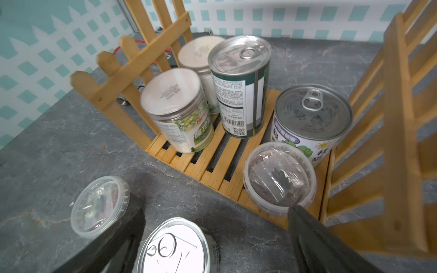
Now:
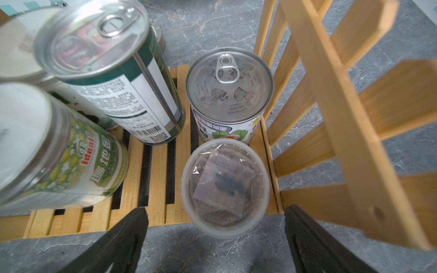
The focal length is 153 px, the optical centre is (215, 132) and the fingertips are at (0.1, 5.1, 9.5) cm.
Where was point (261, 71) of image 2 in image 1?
[344, 111]
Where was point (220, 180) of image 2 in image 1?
[276, 173]
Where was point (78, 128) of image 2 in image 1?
[203, 102]
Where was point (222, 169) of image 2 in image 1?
[281, 166]
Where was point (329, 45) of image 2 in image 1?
[410, 109]
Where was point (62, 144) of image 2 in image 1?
[195, 106]
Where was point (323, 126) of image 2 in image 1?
[383, 166]
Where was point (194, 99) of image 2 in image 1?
[279, 111]
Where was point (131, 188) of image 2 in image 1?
[206, 156]
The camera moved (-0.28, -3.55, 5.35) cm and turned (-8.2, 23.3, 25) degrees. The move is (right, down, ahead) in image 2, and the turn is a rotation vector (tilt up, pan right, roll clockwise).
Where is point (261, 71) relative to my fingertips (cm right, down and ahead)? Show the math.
In image 1: (344, 111)
Lens distortion: small, but non-square pixels can throw off triangulation
Depth ≈ 14.0 cm
Right of the camera ≈ 4.3 cm
Down from the camera ≈ -5.2 cm
Offset = (right, down, depth) - fingertips = (4.3, -5.2, 14.0) - (0.1, 5.1, 9.5) = (4.2, -10.3, 4.5) cm
Is that point where the fingertips would close? no
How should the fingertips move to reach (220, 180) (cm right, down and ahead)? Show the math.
In image 1: (276, 173)
Lens distortion: small
Corrected for the turn = (276, 173) rotated by (8.2, -23.3, -25) degrees = (218, 134)
Parallax in y = 134 - 180 = -46 px
Pixels from centre = 134 - 132 = 2 px
Depth = (focal length * move down - pixels from centre * move ahead) / parallax = (153 * (-3.55) - 2 * 5.35) / (-46) = (-543.15 - 10.7) / (-46) = -553.85 / (-46) = 12.0 cm
Right of the camera ≈ 0.4 cm
Down from the camera ≈ 3.5 cm
Offset = (right, down, depth) - fingertips = (0.4, 3.5, 12.0) - (0.1, 5.1, 9.5) = (0.3, -1.6, 2.5) cm
Is that point where the fingertips would close? no
